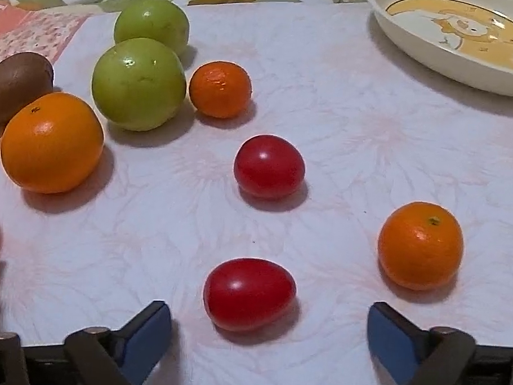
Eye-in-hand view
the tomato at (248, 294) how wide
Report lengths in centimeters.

~3.6 cm

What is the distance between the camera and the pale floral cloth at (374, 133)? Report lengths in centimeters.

~23.9 cm

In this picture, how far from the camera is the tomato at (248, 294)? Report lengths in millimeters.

~151 mm

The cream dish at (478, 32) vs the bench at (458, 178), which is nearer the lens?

the bench

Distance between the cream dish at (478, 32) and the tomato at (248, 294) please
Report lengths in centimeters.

~32.4 cm

